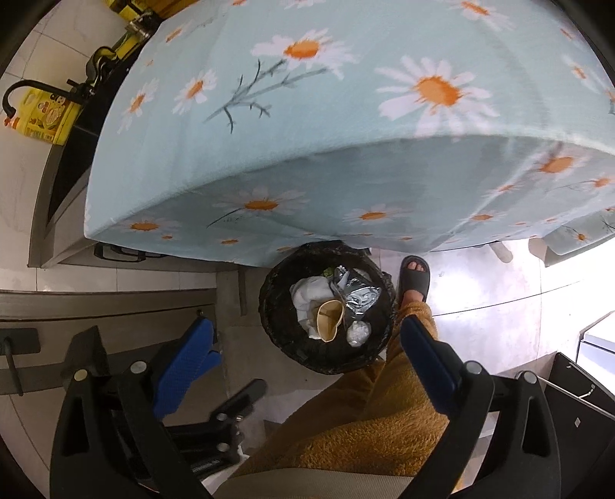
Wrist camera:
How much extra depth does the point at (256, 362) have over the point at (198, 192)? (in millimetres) 902
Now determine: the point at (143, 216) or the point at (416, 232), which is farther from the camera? point at (416, 232)
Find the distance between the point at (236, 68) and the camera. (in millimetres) 107
